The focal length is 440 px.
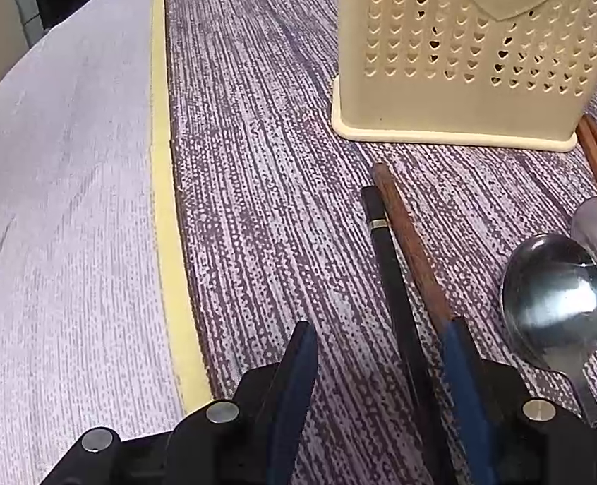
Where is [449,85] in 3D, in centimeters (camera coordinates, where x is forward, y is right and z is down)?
(17.3, 6.5, -7.0)

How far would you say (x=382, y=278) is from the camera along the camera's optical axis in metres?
0.152

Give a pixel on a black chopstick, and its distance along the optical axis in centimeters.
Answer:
(394, 261), 15.5 centimeters

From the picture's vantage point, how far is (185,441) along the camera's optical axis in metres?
0.067

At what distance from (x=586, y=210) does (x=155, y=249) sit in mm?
177

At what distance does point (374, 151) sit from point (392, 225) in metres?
0.046

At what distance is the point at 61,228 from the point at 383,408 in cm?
15.6

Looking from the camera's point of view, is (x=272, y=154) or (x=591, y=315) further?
(x=272, y=154)

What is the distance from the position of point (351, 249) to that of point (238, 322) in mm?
50

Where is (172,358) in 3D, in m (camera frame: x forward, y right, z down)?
(0.140, -0.044, 0.039)

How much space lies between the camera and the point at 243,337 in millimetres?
144

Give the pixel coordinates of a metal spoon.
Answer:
[556, 303]

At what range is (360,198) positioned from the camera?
0.587 ft

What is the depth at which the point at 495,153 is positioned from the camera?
19.1 centimetres

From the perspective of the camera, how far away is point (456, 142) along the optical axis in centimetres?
19.4

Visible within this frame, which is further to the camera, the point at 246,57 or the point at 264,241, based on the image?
the point at 246,57

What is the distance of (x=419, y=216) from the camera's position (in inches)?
6.71

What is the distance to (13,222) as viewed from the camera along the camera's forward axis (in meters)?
0.185

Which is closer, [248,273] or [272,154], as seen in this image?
[248,273]
